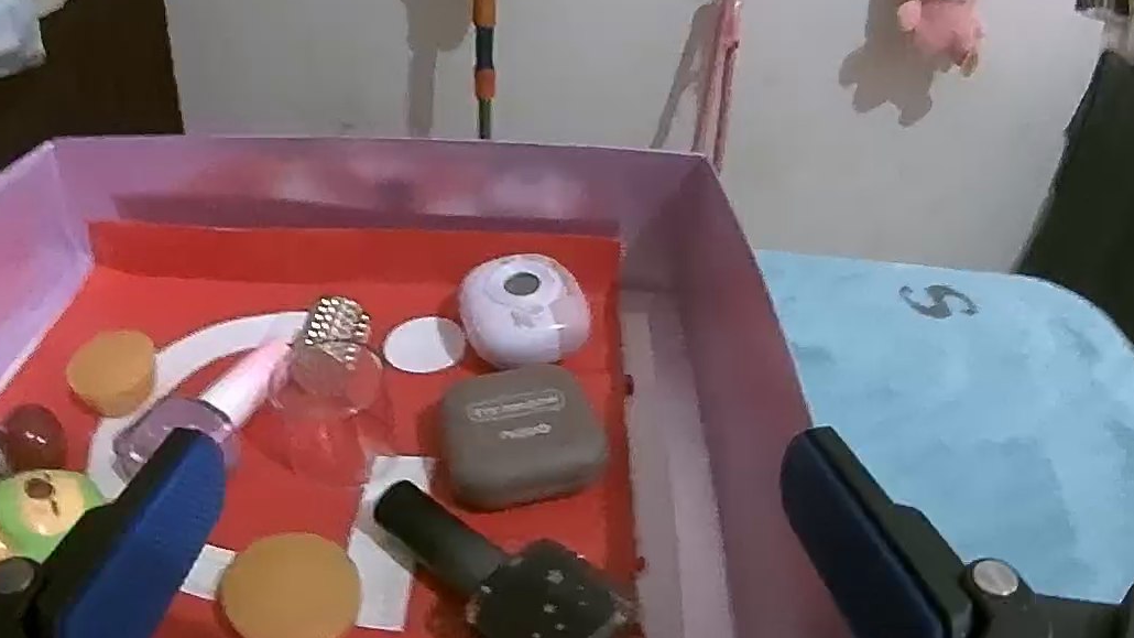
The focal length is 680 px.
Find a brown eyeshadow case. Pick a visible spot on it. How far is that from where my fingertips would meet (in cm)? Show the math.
Where the fingertips would meet: pixel (506, 426), depth ~ 12.9 cm
Brown eyeshadow case: pixel (526, 438), depth ~ 19.8 cm
Ahead = object depth - fingertip depth = 19.8 - 12.9 = 6.9 cm
Right of the fingertips ~ 0.7 cm
Down from the fingertips ~ 2.3 cm
Straight-line distance = sqrt(ahead**2 + right**2 + down**2) = sqrt(6.9**2 + 0.7**2 + 2.3**2) = 7.3 cm
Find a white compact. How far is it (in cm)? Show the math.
Location: (526, 313)
Opposite edges: (460, 317), (587, 303)
Span in the image = sqrt((587 - 460)**2 + (317 - 303)**2) = 128 px
Actual span ~ 4.7 cm
Distance from the camera = focal length * actual span / span in the image = 680 * 4.7 / 128 = 25.0 cm
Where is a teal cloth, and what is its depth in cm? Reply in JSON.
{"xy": [996, 402], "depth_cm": 22.5}
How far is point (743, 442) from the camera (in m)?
0.18
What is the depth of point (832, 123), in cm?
108.4
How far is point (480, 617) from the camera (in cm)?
14.6
